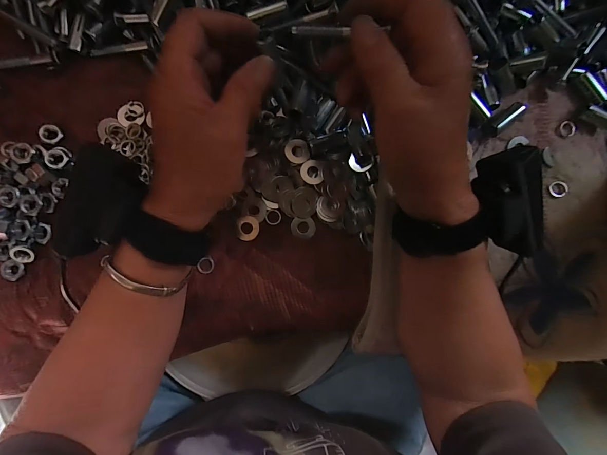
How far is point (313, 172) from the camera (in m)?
0.253
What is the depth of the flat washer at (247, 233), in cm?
25.7
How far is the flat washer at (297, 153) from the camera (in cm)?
25.5
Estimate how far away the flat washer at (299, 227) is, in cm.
26.0
